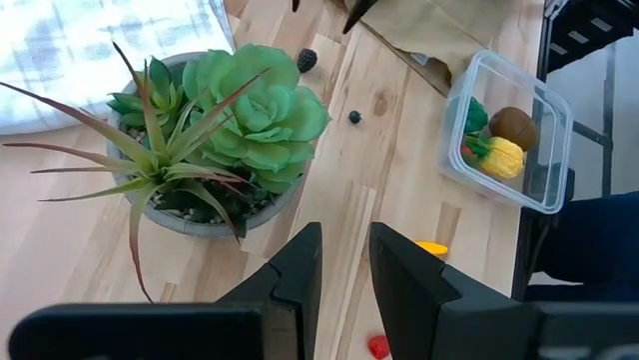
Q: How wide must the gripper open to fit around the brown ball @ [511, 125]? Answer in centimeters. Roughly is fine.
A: about 6 centimeters
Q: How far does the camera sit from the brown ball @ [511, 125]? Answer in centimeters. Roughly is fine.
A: about 43 centimeters
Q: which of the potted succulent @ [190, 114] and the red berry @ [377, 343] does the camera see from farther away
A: the red berry
